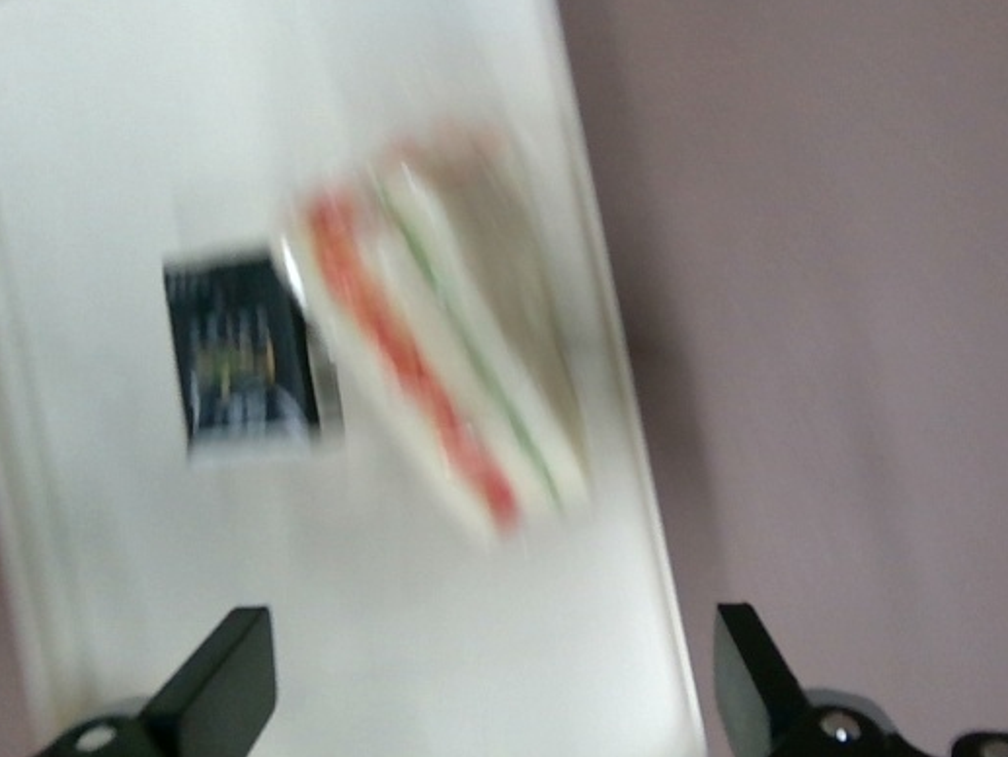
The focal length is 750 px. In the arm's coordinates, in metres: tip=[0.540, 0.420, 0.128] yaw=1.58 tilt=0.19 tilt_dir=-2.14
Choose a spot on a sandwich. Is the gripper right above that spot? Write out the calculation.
Sandwich: at (441, 356)
Spot straight below the gripper: (561, 516)
Offset right in the picture ≈ -0.030 m
Offset up in the picture ≈ 0.052 m
Picture right, in the arm's axes = (cos(yaw), sin(yaw)) = (cos(1.58), sin(1.58)) = (-0.009, 1.000)
Picture up, in the arm's axes = (-sin(yaw), cos(yaw)) = (-1.000, -0.009)
Move = offset right · picture right + offset up · picture up = -0.030 · (-0.009, 1.000) + 0.052 · (-1.000, -0.009) = (-0.052, -0.030) m
New position = tip + move = (0.540, 0.420) + (-0.052, -0.030) = (0.488, 0.390) m
Length of the move = √((-0.052)² + (-0.030)²) = 0.060 m
Lined up (within 0.02 m)? 0.060 ≥ 0.02, so no
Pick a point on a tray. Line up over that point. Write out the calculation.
Tray: at (90, 531)
Spot straight below the gripper: (561, 516)
Offset right in the picture ≈ -0.208 m
Offset up in the picture ≈ -0.022 m
Picture right, in the arm's axes = (cos(yaw), sin(yaw)) = (cos(1.58), sin(1.58)) = (-0.009, 1.000)
Picture up, in the arm's axes = (-sin(yaw), cos(yaw)) = (-1.000, -0.009)
Move = offset right · picture right + offset up · picture up = -0.208 · (-0.009, 1.000) + (-0.022) · (-1.000, -0.009) = (0.024, -0.208) m
New position = tip + move = (0.540, 0.420) + (0.024, -0.208) = (0.564, 0.212) m
Length of the move = √(0.024² + (-0.208)²) = 0.209 m
Lined up to begin with (within 0.02 m)? 0.209 ≥ 0.02, so no
